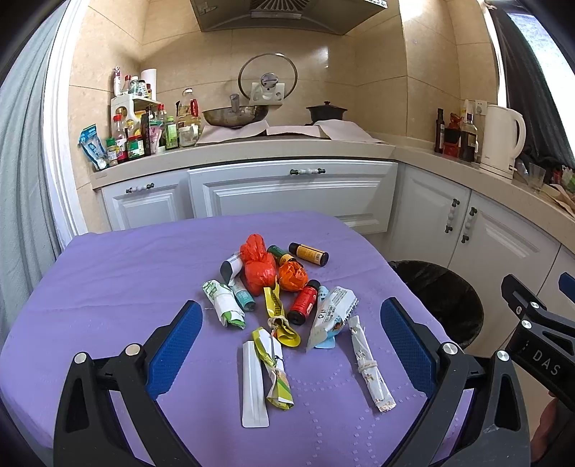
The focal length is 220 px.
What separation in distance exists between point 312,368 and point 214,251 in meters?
0.28

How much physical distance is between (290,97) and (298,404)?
1350 mm

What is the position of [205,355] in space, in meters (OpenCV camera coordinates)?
(-0.094, 0.126, 0.208)

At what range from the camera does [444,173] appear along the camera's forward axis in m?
0.56

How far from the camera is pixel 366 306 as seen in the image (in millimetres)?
272

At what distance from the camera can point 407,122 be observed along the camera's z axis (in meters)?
0.80

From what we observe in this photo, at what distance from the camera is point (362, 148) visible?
74.0cm

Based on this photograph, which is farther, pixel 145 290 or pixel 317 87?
pixel 317 87

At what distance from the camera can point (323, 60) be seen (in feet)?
3.27

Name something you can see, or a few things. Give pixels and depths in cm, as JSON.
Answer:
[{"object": "white strip", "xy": [253, 386], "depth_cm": 17.4}, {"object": "red bag", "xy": [257, 268], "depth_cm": 29.3}, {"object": "little red bottle", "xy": [304, 302], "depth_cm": 25.9}]

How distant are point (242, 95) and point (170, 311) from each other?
1.18m

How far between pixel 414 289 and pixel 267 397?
19.18 inches

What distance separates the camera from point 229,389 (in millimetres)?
175

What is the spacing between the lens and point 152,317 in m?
0.25

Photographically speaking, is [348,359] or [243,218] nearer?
[348,359]

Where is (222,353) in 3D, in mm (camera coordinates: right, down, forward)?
(-75, 123, 213)

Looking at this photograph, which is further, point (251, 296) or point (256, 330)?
point (251, 296)

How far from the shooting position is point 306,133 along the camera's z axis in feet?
2.48
